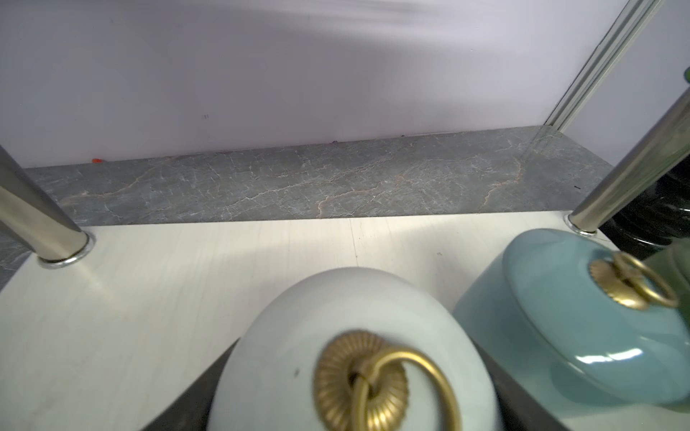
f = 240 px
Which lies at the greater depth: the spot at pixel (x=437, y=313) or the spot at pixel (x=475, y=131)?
the spot at pixel (x=475, y=131)
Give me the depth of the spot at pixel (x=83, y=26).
26.5 cm
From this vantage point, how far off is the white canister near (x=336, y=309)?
6.8 cm
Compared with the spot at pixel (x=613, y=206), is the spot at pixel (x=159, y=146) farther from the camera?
yes
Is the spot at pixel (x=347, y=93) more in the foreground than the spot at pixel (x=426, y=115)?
yes
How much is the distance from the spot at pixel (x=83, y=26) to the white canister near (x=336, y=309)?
41.0 cm
